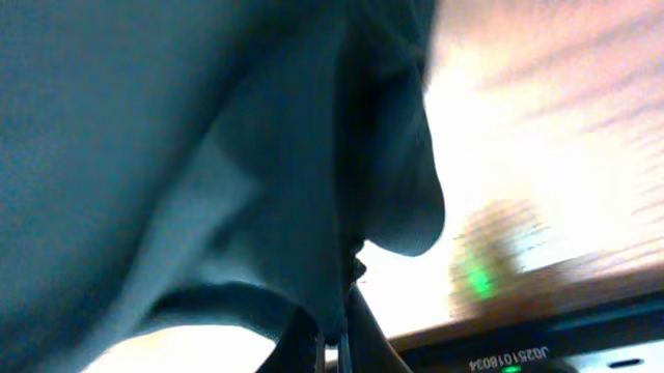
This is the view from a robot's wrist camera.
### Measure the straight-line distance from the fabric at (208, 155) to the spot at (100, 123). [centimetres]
5 centimetres.

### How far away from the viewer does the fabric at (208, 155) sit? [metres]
0.17 metres.

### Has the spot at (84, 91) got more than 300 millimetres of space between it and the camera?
No.

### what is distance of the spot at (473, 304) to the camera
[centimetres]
21 centimetres.

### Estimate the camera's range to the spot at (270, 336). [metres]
0.23 metres.

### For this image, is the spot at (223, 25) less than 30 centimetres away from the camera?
Yes.

